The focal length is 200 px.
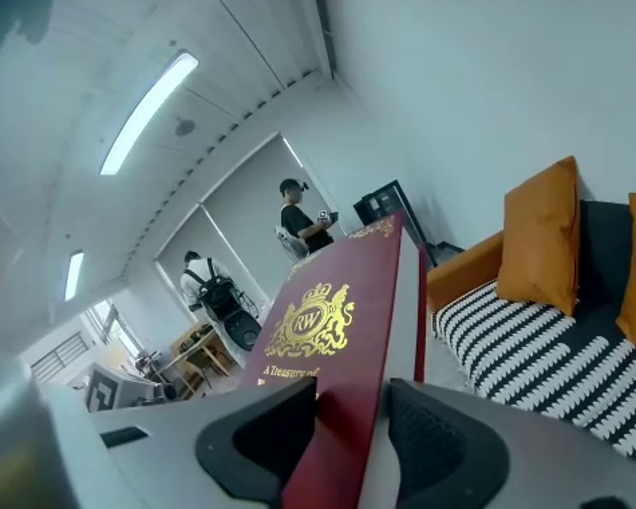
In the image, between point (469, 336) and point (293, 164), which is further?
point (293, 164)

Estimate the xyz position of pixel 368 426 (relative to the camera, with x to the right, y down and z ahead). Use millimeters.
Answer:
(21, 80, 73)

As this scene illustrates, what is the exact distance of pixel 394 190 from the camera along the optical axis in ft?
5.95

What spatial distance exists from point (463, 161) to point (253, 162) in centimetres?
275.1

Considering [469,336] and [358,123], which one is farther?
[358,123]

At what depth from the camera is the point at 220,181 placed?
9.997ft

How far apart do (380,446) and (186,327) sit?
4761 millimetres

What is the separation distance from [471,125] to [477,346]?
3.500 feet

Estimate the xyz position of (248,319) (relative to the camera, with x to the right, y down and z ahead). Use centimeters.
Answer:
(-71.0, 63.0, 196.8)

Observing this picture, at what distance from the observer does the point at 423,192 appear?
2074mm

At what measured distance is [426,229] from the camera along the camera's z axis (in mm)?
2377

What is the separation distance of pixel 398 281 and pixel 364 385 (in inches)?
2.41

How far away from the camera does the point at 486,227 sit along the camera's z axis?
45.19 inches

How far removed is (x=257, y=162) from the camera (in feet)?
9.63

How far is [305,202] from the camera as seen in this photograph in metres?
2.84

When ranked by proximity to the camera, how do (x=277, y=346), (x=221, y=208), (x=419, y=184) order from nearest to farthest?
1. (x=277, y=346)
2. (x=419, y=184)
3. (x=221, y=208)

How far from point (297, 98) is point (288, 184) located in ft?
4.83

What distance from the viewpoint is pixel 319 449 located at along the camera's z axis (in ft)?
0.26

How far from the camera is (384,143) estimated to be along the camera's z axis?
2.35m

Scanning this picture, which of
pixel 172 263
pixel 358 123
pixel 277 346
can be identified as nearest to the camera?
pixel 277 346

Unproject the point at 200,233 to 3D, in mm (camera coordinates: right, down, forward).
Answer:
(-2028, -386, 3405)

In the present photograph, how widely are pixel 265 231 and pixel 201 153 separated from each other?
149.5cm

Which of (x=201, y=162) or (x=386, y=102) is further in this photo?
(x=201, y=162)
